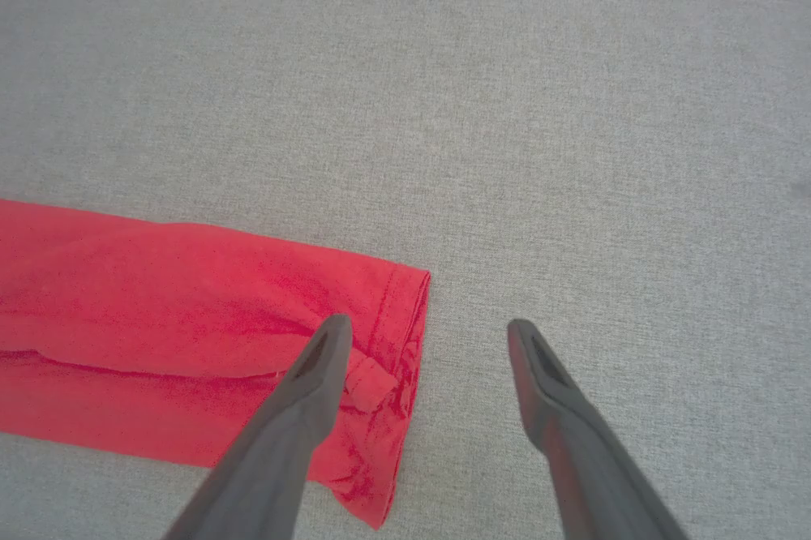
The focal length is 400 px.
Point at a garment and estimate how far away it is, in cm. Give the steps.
Location: (105, 331)
Edge pixels: (120, 452), (169, 223)
Span in the image = √((169 - 120)² + (452 - 223)²) = 234 px
Physical span ≈ 12.5 cm
Depth = focal length × physical span / span in the image = 400 × 12.5 / 234 = 21.4 cm
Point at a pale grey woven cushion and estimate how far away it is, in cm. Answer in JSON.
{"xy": [642, 167], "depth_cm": 23.0}
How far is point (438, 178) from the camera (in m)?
0.235
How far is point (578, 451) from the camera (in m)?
0.071
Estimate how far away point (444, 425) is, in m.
0.202
